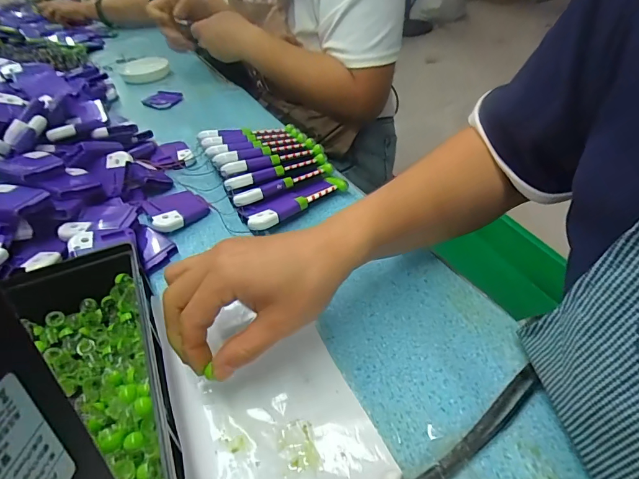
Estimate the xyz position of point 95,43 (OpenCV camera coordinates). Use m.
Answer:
(-0.595, -0.519, 1.049)

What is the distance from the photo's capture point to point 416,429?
0.822ft

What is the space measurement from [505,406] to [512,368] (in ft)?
0.106

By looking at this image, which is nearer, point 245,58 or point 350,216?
point 350,216

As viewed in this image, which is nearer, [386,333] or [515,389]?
[515,389]

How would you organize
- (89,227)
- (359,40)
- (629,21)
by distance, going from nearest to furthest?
1. (629,21)
2. (89,227)
3. (359,40)

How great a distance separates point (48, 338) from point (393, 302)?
27.2 cm

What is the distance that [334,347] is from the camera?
0.977 feet

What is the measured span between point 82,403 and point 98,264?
10.3 centimetres

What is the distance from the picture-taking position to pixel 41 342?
0.304 meters

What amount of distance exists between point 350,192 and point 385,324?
0.574 feet

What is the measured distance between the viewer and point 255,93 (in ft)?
2.910

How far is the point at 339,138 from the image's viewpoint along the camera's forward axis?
0.774m

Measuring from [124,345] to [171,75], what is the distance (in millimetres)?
662

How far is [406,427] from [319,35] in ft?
1.928

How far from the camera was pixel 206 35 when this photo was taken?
0.690m

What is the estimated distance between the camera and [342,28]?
60.1 centimetres

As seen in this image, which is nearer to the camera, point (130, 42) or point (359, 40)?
point (359, 40)

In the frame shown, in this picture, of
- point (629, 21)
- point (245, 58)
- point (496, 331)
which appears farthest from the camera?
point (245, 58)

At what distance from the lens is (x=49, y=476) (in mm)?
104

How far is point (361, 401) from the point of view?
26.5 cm

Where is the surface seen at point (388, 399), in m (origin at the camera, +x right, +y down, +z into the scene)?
(0.047, 0.108, 0.266)

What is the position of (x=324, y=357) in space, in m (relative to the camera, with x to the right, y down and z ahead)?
(0.004, 0.087, 0.291)
